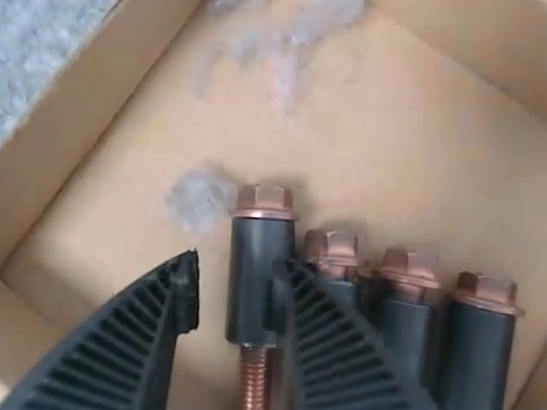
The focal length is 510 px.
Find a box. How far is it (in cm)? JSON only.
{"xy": [444, 131], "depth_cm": 20.1}
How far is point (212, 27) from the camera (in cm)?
20.3
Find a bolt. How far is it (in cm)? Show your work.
Location: (490, 293)
Opposite edges: (487, 308), (494, 278)
Size in pixels = √((494 − 487)² + (308 − 278)²) = 31 px
Physical size ≈ 1.0 cm
Depth = focal length × physical size / size in pixels = 510 × 1.0 / 31 = 16.5 cm
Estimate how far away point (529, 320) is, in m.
0.191
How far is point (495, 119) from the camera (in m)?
0.204
